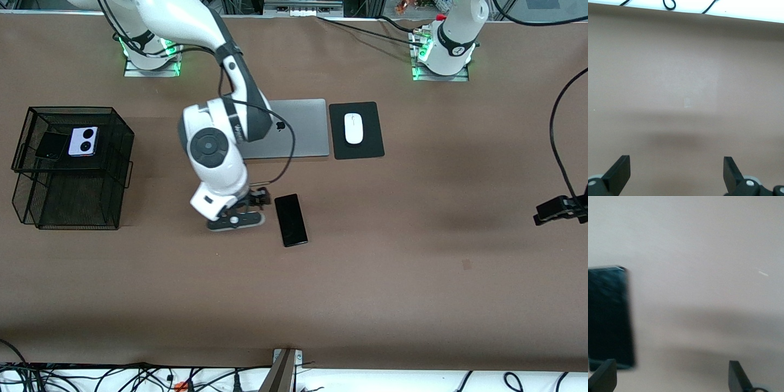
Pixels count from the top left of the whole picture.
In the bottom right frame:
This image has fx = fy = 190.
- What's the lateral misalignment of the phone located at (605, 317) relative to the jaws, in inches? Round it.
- 4 in left
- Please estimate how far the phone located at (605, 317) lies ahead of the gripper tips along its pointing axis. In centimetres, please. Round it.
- approximately 12 cm
